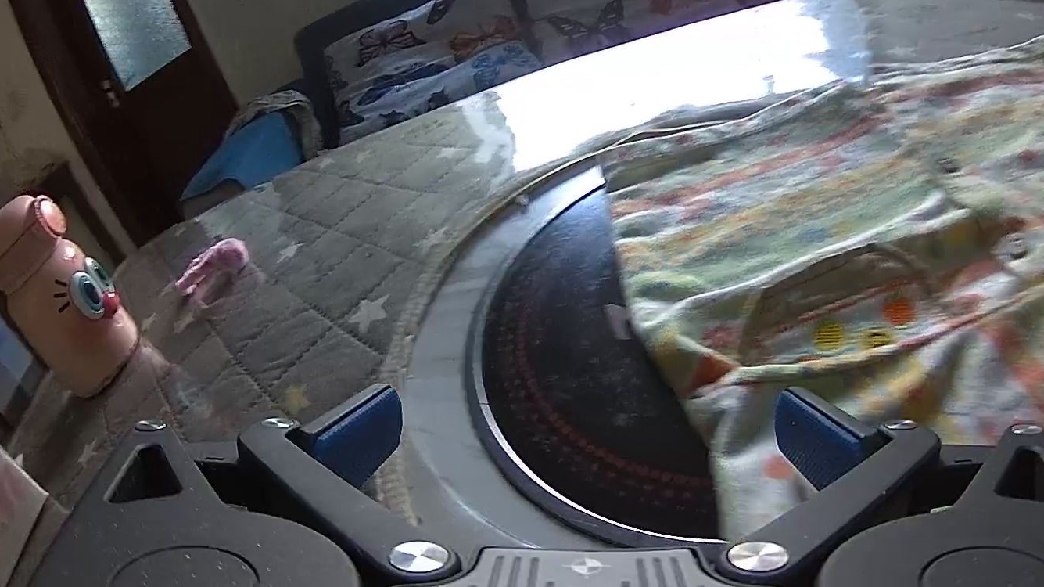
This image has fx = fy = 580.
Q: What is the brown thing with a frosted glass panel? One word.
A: Door
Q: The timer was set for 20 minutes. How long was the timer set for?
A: The timer was set for 20 minutes.
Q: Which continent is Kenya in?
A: Kenya is in Africa.
Q: Determine whether the black round disc at (569, 358) is wider than 9.5 cm. (Y/N)
A: N
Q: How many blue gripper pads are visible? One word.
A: Two
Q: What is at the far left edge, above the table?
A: It is a pinkish-orange bottle with a cartoon face.
